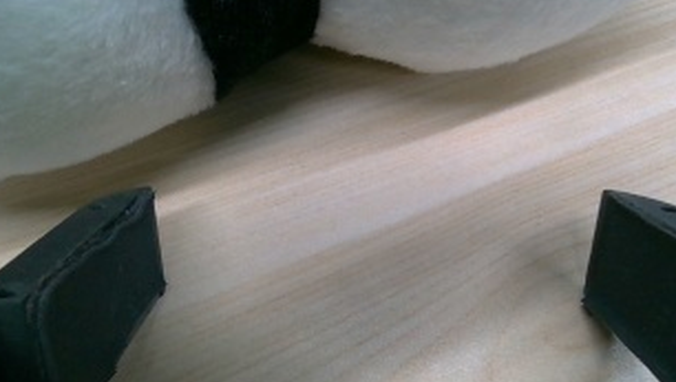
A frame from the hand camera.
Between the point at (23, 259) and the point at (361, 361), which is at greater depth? the point at (361, 361)
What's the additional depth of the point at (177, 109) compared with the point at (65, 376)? 1.1 inches
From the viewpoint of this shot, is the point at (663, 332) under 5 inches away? yes
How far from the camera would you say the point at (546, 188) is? 4.6 inches
